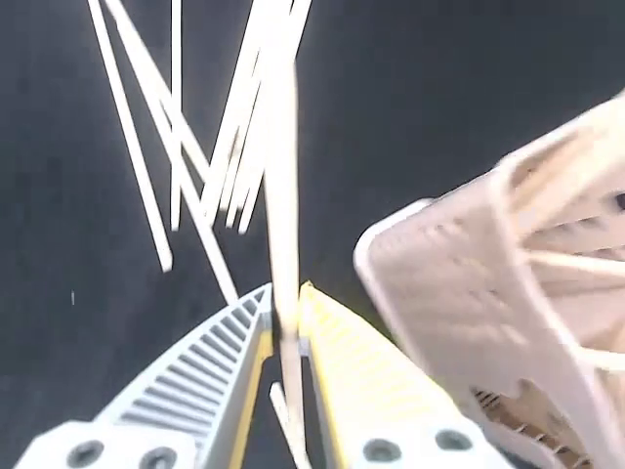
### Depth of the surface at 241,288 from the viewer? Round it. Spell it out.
thirty centimetres

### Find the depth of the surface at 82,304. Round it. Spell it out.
twenty-seven centimetres

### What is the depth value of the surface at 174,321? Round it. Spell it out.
twenty-eight centimetres

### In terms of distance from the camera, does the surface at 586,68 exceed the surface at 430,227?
yes

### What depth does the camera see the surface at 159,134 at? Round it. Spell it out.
thirty-one centimetres

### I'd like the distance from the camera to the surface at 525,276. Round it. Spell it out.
sixteen centimetres

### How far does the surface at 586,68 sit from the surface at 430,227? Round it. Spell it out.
thirty-two centimetres

